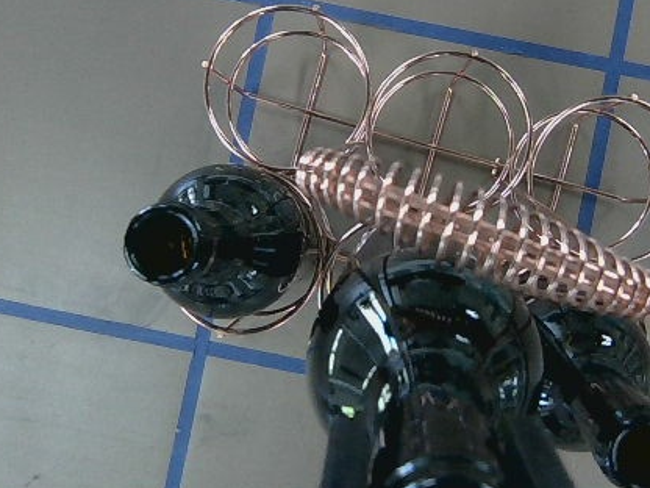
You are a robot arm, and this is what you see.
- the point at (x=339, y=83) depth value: 48.3 cm.
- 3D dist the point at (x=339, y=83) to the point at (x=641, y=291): 34.5 cm.
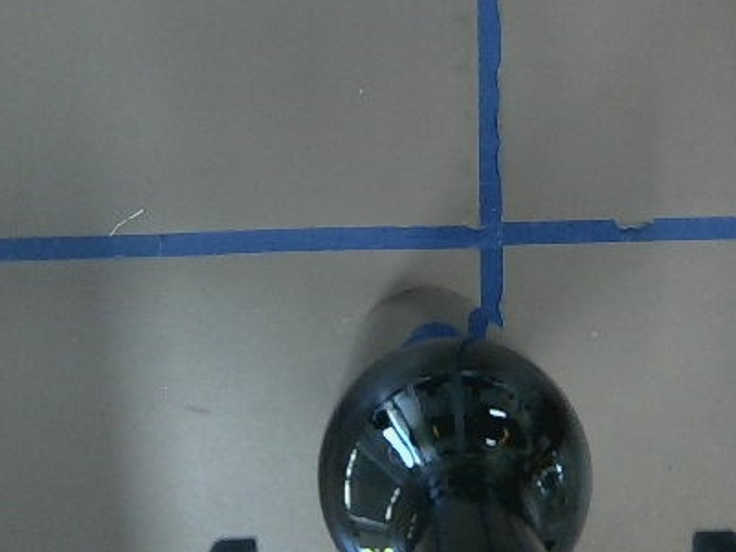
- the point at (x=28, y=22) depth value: 36.5 cm.
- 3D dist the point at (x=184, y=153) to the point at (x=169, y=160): 0.7 cm.
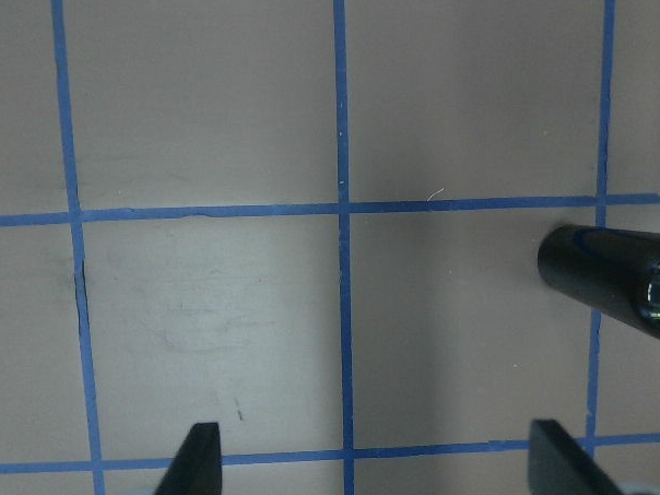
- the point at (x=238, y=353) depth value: 47.7 cm.
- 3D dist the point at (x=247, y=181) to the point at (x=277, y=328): 13.9 cm.
